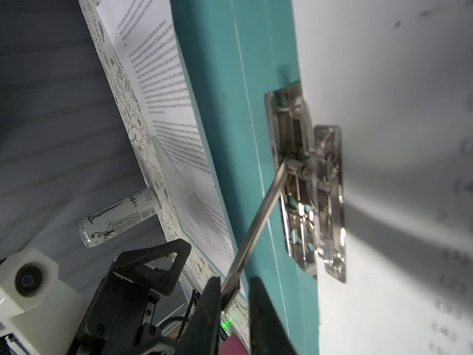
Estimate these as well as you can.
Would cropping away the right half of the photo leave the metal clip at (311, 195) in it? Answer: no
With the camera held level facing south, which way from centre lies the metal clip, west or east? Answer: west
